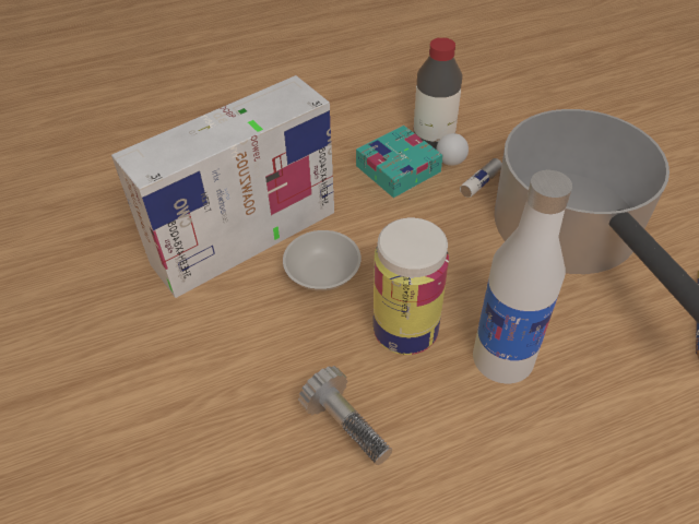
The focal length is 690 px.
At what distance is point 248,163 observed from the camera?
679mm

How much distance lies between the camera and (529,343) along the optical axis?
61.0 centimetres

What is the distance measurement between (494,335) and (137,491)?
1.118ft

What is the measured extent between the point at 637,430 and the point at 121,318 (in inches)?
20.35

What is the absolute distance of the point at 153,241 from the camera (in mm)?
681

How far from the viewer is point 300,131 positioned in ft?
2.286

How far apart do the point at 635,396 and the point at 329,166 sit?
1.275 feet

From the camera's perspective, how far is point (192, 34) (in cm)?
108.3

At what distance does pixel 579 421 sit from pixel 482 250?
0.222 meters

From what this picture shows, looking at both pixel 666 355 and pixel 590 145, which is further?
pixel 590 145

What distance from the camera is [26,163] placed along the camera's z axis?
88.4 cm

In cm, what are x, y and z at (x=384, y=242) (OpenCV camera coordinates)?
(3.1, -1.7, 60.0)

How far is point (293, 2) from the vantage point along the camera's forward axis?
1143mm

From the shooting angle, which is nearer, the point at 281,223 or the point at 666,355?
the point at 666,355

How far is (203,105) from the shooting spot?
960 millimetres

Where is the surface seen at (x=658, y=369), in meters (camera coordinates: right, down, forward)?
(0.299, 0.104, 0.667)

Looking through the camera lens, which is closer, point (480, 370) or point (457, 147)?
point (480, 370)

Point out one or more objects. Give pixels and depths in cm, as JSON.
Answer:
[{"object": "bottle", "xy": [523, 284], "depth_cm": 55.3}, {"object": "jar", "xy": [409, 285], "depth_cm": 59.5}, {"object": "bowl", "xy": [321, 260], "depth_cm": 76.2}, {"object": "bolt", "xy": [332, 401], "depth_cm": 61.3}]
